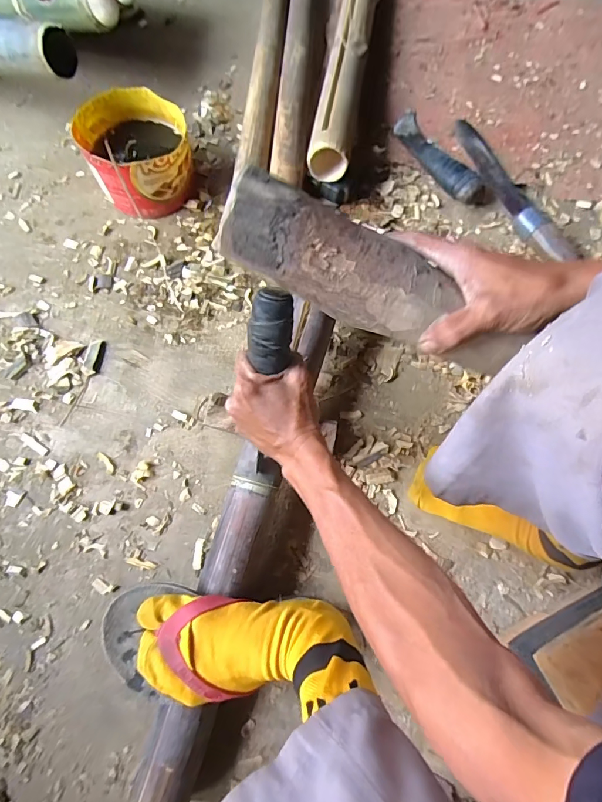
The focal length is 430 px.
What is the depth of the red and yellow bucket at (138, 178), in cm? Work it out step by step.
Edges: (132, 87), (133, 217)
True size ≈ 19.6 cm
Size in pixels = √((133 - 132)² + (217 - 87)²) = 130 px
Depth = focal length · true size / size in pixels = 430 · 19.6 / 130 = 64.8 cm
